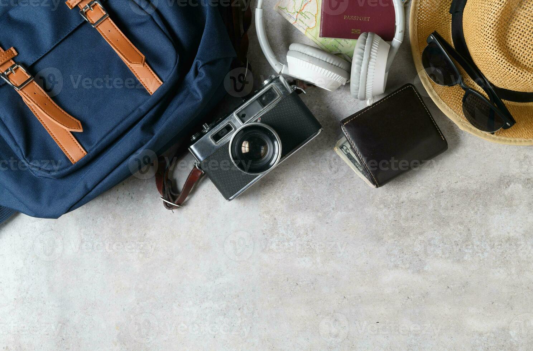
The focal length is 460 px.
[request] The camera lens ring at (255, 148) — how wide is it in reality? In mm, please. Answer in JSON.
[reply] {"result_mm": 60}
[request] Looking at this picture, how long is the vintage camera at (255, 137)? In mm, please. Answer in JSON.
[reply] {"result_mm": 135}
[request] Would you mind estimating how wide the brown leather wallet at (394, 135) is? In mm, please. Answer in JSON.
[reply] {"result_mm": 99}
